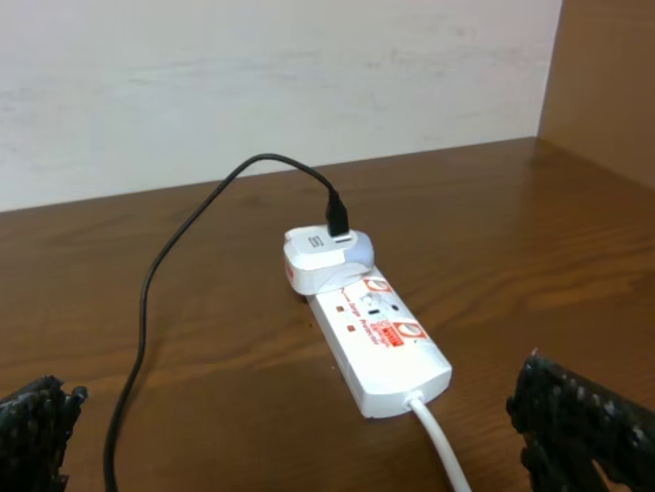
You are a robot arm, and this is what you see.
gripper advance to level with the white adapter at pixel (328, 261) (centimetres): 23.4
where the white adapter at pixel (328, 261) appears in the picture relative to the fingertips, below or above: above
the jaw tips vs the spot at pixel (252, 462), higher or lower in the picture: higher
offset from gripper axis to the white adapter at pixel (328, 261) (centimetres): 3.8 right, 8.1 down
